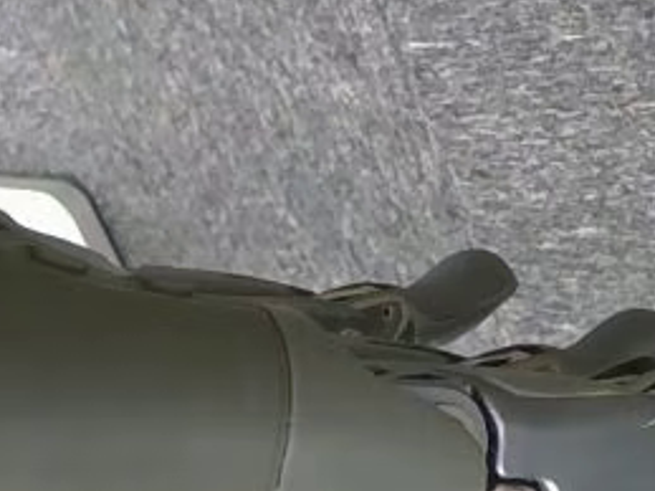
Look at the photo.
Operator: How far away from the viewer does the spot at pixel [603, 127] sit? Answer in centimetres.
Robot: 83.9 cm
Operator: How far do you reckon the spot at pixel [180, 18] is from the spot at pixel [572, 74]? Answer in centimetres.
Robot: 41.1 cm
Operator: If you measured straight from the spot at pixel [603, 127] to the spot at pixel [370, 41] with a ruler, what would you get? Answer in centimetres.
Robot: 22.0 cm
Operator: Which is nearer to us in this shot, the spot at pixel [572, 74] or the spot at pixel [223, 74]?
Robot: the spot at pixel [572, 74]
Operator: Estimate how far from the lens the spot at pixel [370, 41] is. Answer in centimetres.
Robot: 93.9 cm
